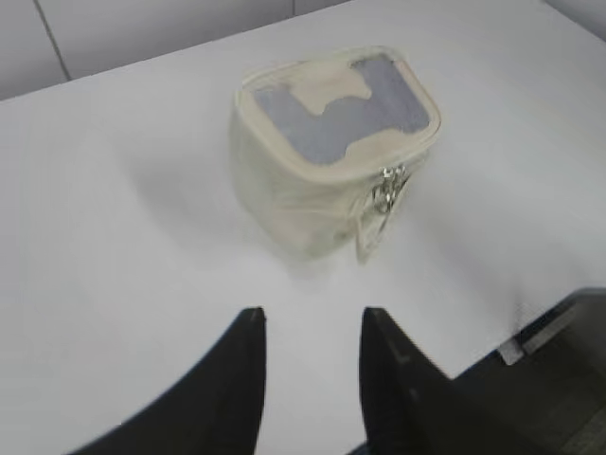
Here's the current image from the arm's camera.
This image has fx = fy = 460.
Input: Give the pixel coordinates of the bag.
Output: (331, 161)
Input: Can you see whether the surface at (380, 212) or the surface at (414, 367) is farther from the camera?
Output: The surface at (380, 212), by depth.
